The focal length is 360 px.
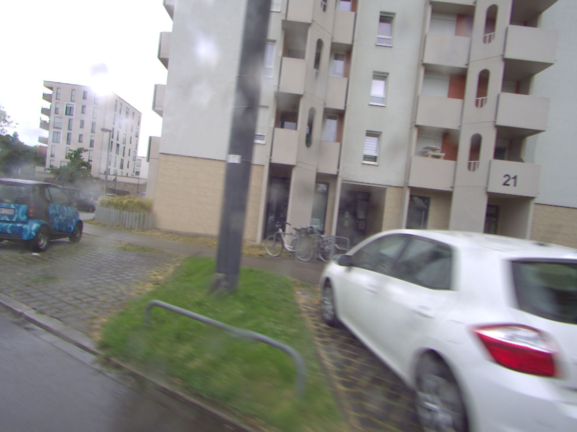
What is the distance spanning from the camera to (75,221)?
9522mm

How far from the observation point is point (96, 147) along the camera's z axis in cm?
7266

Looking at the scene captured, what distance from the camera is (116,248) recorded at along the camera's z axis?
960cm

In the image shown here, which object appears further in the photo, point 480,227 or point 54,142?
point 54,142

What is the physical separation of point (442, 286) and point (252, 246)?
10.4 meters

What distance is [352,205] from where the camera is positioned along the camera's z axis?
776 inches

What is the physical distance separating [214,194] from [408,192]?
855 cm

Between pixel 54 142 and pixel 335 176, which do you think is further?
pixel 54 142

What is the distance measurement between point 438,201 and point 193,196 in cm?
1108

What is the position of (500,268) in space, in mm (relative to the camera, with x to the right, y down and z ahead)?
(1473, 349, 2505)

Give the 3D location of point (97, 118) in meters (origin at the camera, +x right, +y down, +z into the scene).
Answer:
(-39.36, -19.34, 72.73)

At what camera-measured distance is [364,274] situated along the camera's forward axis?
4.12 meters

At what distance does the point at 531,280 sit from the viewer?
95.1 inches

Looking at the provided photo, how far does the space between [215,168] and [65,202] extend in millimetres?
6700

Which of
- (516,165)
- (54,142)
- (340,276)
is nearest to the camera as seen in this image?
(340,276)

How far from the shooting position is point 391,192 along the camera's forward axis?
657 inches

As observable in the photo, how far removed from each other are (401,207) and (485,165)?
12.2ft

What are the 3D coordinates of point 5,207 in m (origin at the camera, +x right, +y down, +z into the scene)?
(-6.13, -0.17, 7.58)

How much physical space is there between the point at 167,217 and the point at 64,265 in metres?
8.05

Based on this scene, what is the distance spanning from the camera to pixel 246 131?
5.26 meters

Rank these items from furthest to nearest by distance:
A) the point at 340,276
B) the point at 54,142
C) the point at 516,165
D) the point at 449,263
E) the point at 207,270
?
the point at 54,142
the point at 516,165
the point at 207,270
the point at 340,276
the point at 449,263

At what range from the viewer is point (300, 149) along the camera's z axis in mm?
14000
